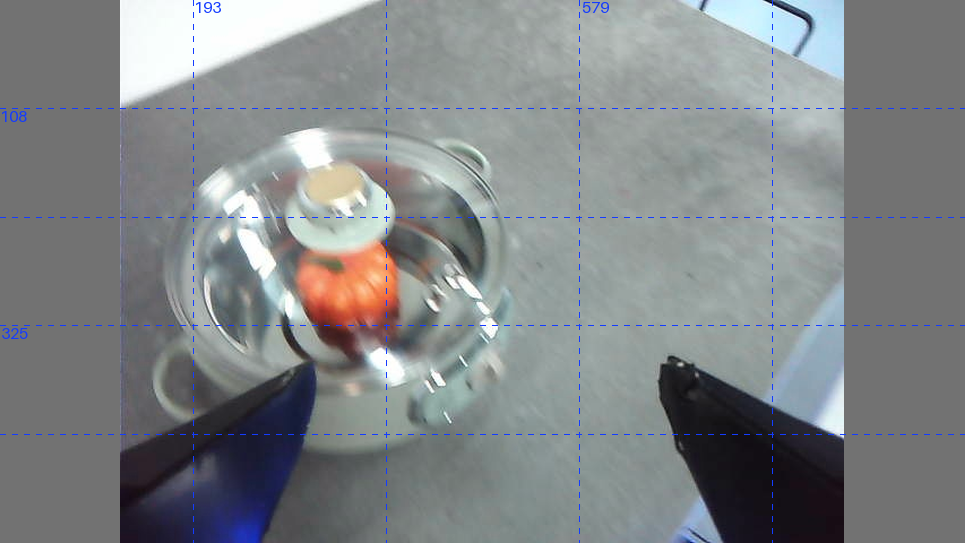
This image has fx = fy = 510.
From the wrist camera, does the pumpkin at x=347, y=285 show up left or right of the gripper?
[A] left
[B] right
A
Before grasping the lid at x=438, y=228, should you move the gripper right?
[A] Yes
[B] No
B
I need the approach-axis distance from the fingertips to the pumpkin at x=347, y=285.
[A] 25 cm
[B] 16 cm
A
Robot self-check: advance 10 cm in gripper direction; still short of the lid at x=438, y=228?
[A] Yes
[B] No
A
